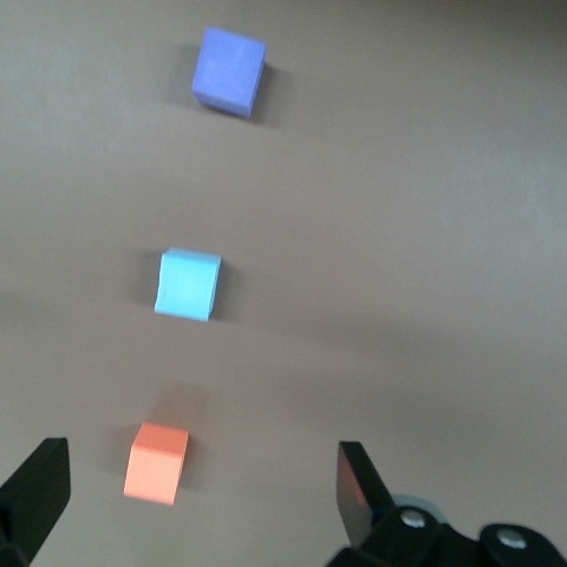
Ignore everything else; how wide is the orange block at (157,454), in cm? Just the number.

6.0

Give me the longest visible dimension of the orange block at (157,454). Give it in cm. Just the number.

8.8

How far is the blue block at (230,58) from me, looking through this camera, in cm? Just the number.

44.0

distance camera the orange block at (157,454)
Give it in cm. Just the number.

52.4

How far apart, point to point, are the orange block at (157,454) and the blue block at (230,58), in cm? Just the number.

43.1

